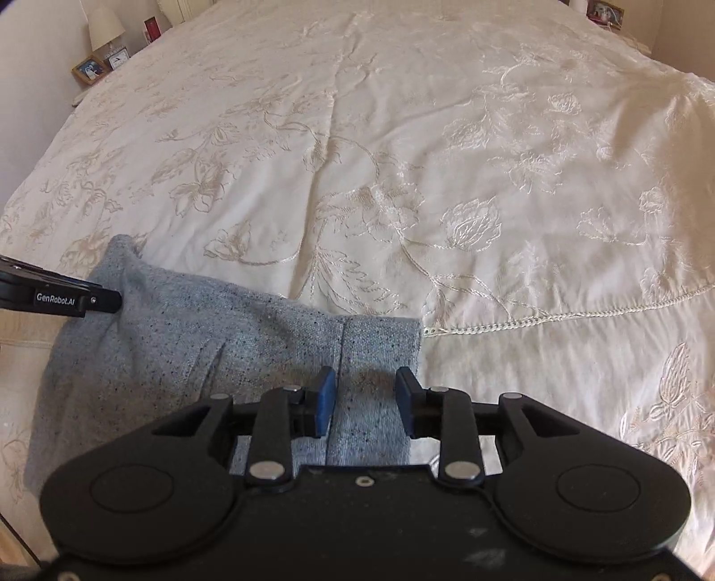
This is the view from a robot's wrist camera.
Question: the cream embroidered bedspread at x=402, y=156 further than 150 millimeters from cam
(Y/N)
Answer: Y.

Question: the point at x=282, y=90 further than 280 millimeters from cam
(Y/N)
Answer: Y.

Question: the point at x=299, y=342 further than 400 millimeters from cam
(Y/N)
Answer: N.

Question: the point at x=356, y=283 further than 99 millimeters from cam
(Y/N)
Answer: Y.

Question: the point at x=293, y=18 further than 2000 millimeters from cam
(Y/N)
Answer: N.

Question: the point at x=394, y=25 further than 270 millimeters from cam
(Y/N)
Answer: Y.

